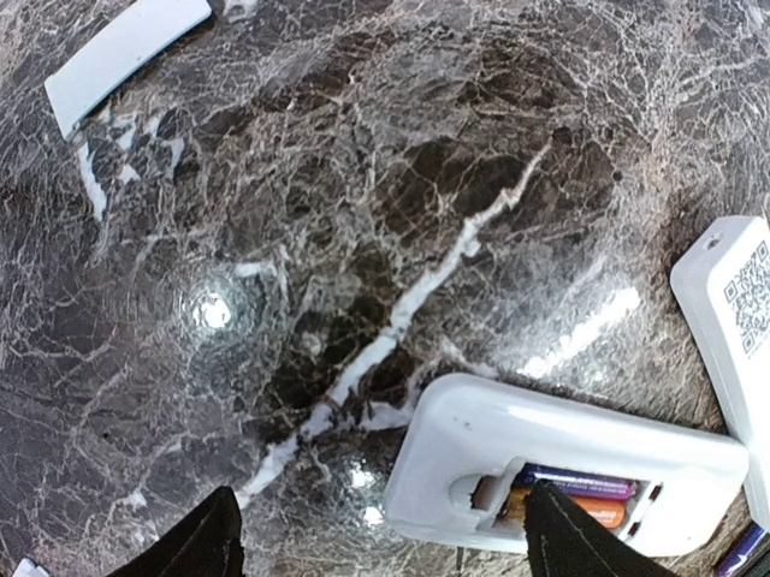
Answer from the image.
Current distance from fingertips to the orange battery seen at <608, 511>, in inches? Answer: 2.6 inches.
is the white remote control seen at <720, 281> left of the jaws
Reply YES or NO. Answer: NO.
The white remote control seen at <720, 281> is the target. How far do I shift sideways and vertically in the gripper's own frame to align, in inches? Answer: 3.6 inches right, 2.1 inches up.
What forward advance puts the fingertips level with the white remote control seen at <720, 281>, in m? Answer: 0.017 meters.
